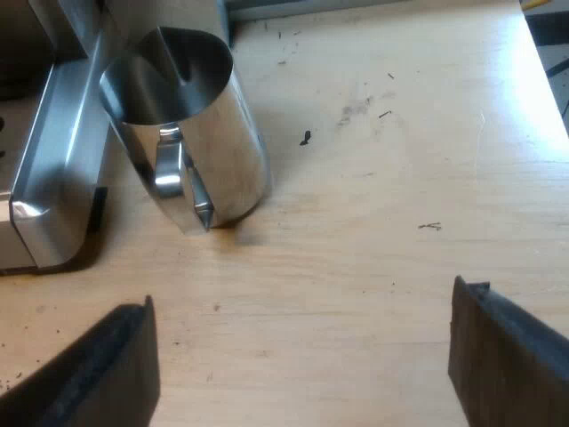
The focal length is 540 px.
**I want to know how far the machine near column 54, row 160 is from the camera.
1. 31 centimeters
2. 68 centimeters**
1.

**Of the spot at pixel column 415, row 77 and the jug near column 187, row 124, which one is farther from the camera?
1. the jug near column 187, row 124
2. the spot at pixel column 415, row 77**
2.

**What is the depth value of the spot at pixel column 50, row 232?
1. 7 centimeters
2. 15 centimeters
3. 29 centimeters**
3.

